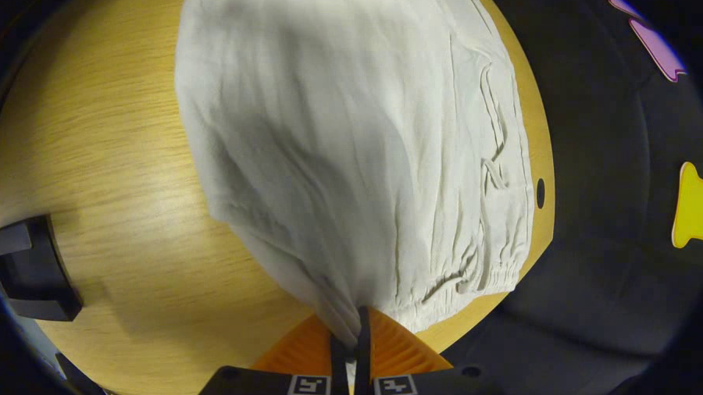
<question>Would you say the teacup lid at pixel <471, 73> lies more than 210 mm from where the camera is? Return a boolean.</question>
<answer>teacup lid not visible</answer>
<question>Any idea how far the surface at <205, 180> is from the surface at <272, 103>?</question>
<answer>53 mm</answer>
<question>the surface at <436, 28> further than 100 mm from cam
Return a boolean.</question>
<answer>true</answer>
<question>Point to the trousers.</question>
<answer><341, 132></answer>
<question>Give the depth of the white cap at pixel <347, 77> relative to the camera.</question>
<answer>not in the image</answer>
